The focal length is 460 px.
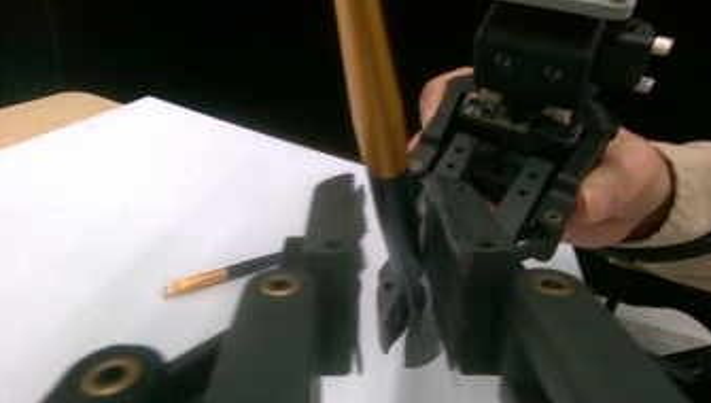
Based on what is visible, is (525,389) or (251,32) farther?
(251,32)

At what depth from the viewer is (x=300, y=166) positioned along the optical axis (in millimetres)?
476

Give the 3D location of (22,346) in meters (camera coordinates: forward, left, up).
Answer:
(0.227, 0.166, -0.073)

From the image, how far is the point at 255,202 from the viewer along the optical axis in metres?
0.39

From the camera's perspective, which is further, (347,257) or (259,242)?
(259,242)

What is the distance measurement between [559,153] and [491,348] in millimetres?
123

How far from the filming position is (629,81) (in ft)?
0.55

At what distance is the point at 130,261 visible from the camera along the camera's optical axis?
11.68 inches

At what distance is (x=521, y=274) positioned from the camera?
2.93 inches

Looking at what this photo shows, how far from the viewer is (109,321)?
25.3 cm

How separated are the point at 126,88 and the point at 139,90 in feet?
0.14

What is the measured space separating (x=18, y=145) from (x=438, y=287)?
0.43 meters

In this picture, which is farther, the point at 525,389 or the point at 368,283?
the point at 368,283

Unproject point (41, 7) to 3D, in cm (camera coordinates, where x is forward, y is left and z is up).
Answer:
(116.4, 82.5, 51.0)

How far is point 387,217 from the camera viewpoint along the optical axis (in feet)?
0.29

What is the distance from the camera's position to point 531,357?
0.209ft

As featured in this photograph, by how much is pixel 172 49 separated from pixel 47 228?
1.10m

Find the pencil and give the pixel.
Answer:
(370, 90)
